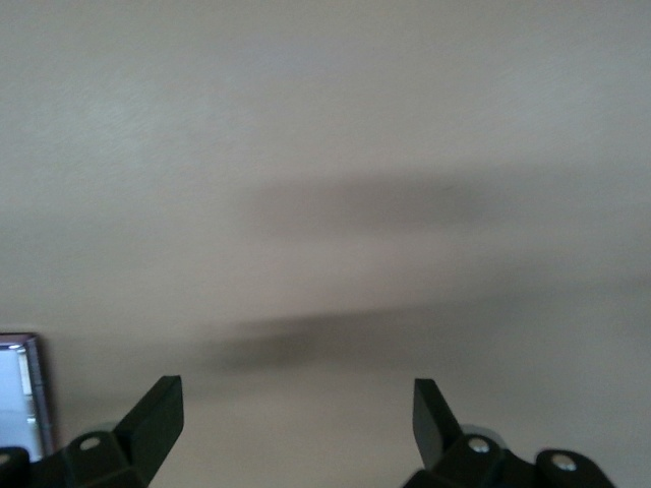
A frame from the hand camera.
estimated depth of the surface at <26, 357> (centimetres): 21
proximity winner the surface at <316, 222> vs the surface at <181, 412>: surface at <181, 412>
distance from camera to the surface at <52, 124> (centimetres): 20
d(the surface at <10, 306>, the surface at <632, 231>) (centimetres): 35
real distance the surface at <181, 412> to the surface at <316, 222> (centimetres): 11
